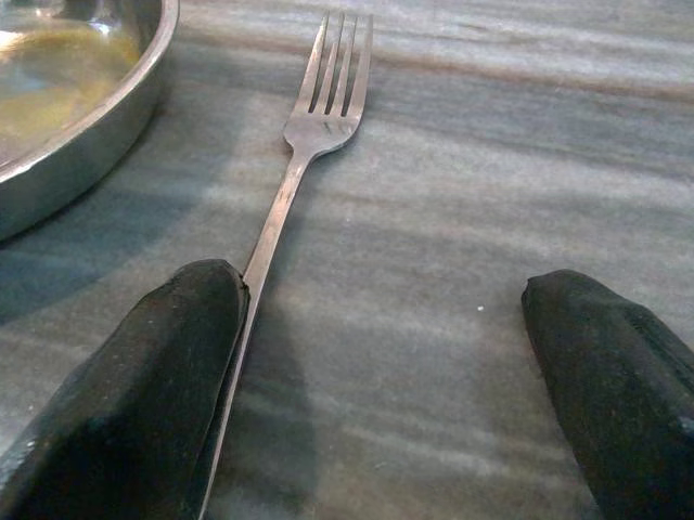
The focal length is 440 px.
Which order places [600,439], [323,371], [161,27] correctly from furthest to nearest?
1. [161,27]
2. [323,371]
3. [600,439]

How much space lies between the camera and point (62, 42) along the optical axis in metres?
0.16

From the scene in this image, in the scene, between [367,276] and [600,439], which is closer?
[600,439]

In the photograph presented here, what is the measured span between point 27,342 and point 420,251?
9.4 centimetres

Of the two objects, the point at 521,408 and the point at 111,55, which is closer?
the point at 521,408

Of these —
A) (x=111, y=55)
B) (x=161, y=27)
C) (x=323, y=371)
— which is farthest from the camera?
(x=111, y=55)

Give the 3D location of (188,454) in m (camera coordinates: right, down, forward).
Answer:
(-0.025, 0.032, 0.069)

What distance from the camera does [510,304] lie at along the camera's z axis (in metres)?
0.10

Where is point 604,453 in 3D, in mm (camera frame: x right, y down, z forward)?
(40, 31, 67)

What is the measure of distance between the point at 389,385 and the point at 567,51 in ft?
0.45

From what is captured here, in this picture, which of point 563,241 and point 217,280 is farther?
point 563,241

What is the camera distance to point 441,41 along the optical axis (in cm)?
16.3

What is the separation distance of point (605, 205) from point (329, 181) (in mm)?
75

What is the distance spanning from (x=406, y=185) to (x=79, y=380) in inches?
3.54

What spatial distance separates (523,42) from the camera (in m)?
0.16

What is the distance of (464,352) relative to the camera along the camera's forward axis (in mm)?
95

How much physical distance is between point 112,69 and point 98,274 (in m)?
0.08

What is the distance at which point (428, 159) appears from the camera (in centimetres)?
12.8

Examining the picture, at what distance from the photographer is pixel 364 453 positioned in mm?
84

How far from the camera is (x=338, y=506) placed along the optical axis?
8.0 cm

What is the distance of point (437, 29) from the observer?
16.8 cm

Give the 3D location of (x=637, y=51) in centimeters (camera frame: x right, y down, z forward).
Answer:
(10.3, -7.1, 15.5)

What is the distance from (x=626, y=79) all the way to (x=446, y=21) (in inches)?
2.69
